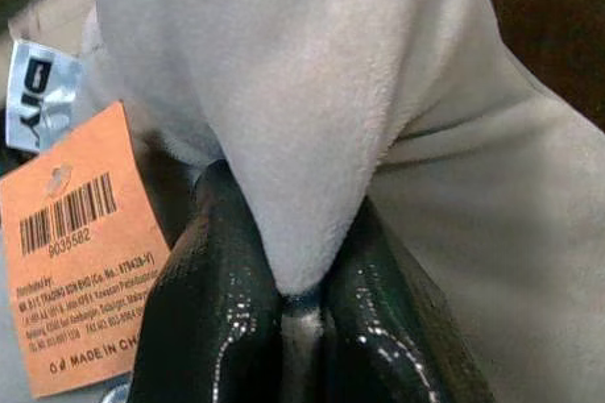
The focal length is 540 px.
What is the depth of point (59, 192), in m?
0.115
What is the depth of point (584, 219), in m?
0.106
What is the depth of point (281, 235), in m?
0.066
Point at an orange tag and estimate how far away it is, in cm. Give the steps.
Position in the image: (78, 264)
Edges: (56, 145), (114, 376)
Size in pixels = √((114 − 56)² + (376 − 145)²) = 238 px
Actual size ≈ 5.0 cm
Distance from the camera = focal length × actual size ÷ size in pixels = 540 × 5.0 ÷ 238 = 11.3 cm
